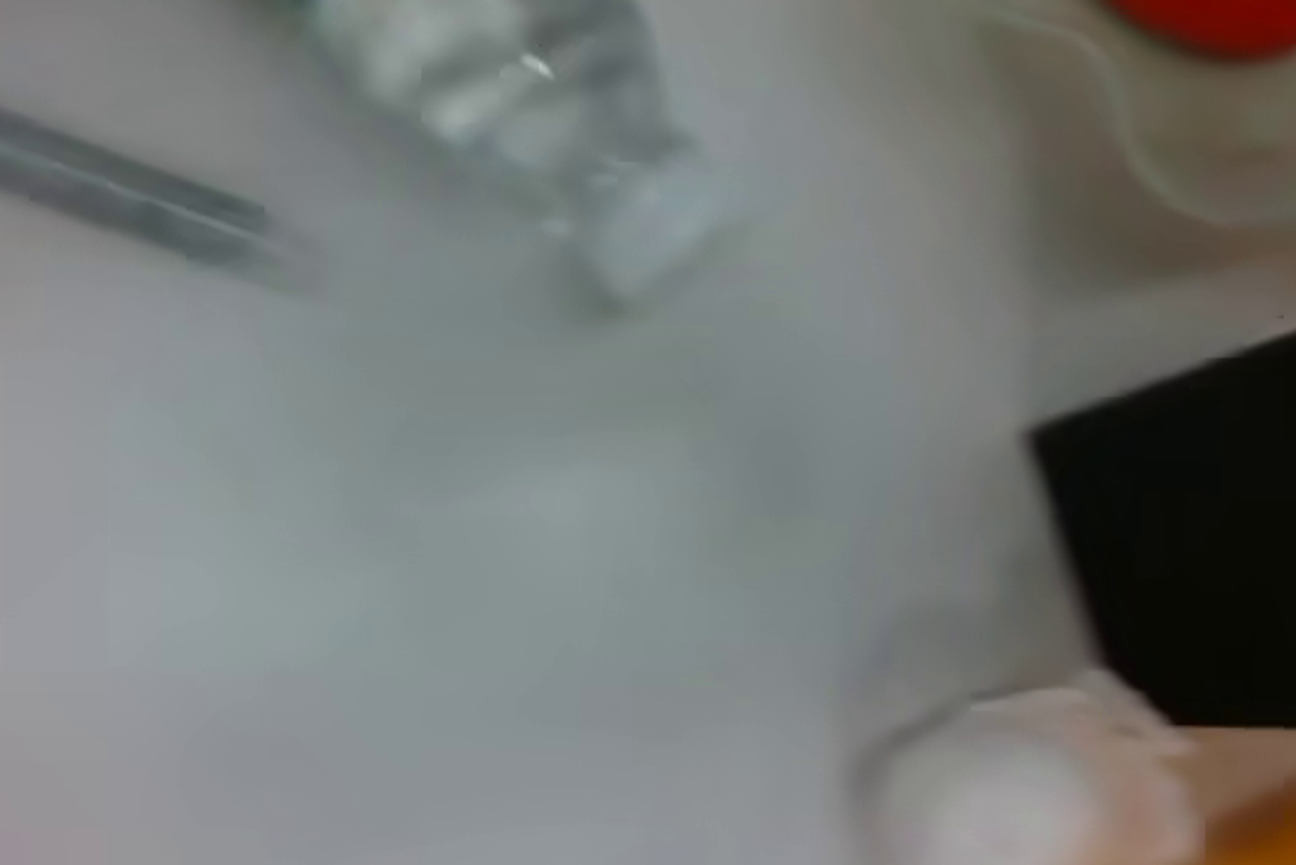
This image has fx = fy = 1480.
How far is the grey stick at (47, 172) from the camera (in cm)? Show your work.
Actual span: about 1.5 cm
Endpoints: (37, 201), (63, 132)
Span in the image = sqrt((63 - 37)^2 + (201 - 132)^2) = 74 px
Depth = focal length * actual span / span in the image = 1480 * 1.5 / 74 = 30.0 cm
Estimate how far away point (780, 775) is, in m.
0.313
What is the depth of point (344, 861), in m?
0.290
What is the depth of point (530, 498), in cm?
31.1
